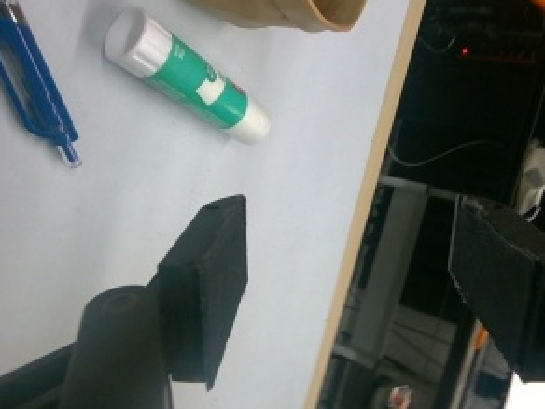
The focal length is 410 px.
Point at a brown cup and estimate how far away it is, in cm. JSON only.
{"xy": [282, 0], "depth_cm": 16.5}
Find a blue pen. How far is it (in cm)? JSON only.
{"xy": [21, 62], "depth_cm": 14.0}
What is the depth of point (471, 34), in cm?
181.8
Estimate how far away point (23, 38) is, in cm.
13.8
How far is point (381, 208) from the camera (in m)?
1.80
